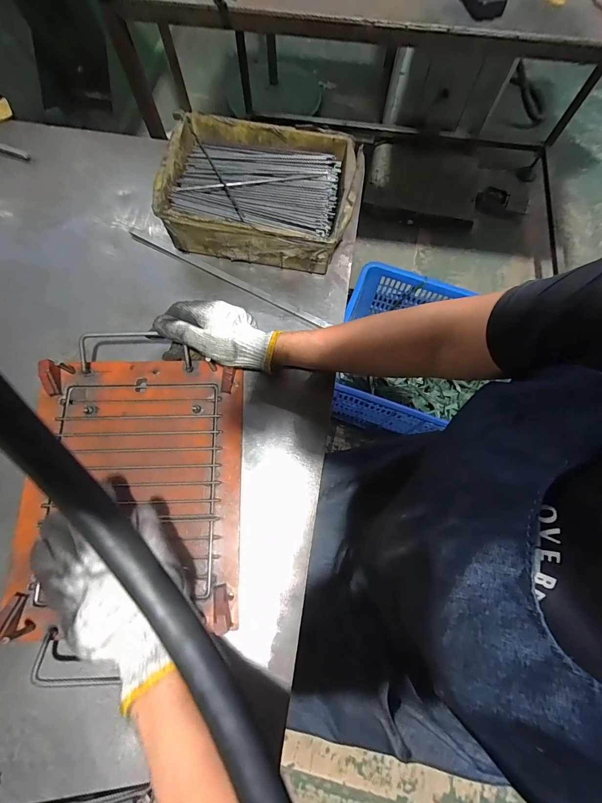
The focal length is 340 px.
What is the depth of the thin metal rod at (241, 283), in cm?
49.0
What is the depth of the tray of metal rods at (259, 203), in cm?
48.7
